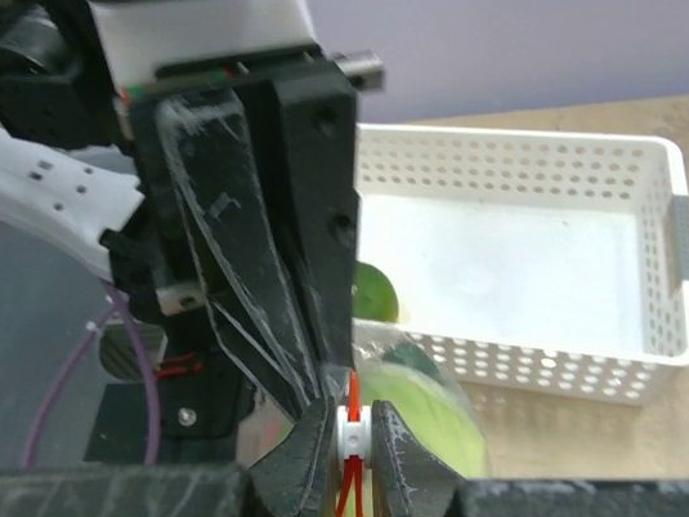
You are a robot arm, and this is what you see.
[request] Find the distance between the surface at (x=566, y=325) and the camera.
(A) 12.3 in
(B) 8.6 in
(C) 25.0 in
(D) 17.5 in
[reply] (D) 17.5 in
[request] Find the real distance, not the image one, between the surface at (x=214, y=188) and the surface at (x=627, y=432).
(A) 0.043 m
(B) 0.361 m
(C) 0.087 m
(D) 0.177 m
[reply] (B) 0.361 m
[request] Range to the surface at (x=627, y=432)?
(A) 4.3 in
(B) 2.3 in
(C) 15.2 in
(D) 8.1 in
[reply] (C) 15.2 in
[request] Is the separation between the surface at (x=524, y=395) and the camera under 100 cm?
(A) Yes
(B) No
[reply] (A) Yes
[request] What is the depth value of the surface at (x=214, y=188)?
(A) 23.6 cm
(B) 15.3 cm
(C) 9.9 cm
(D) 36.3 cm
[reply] (B) 15.3 cm
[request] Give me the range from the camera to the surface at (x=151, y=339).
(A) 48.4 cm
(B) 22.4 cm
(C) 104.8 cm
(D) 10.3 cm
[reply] (A) 48.4 cm
